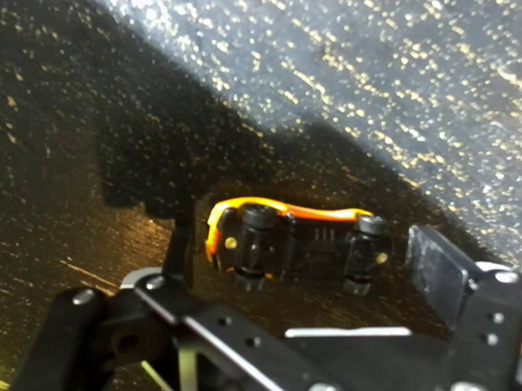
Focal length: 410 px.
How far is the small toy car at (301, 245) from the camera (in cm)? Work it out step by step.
True span ≈ 7.2 cm
Edges: (206, 241), (391, 249)
Span in the image = √((391 − 206)² + (249 − 241)²) = 185 px
Distance = focal length × true span ÷ span in the image = 410 × 7.2 ÷ 185 = 16.0 cm
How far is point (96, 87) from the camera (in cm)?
13.8
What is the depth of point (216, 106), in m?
0.144
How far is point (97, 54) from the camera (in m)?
0.133
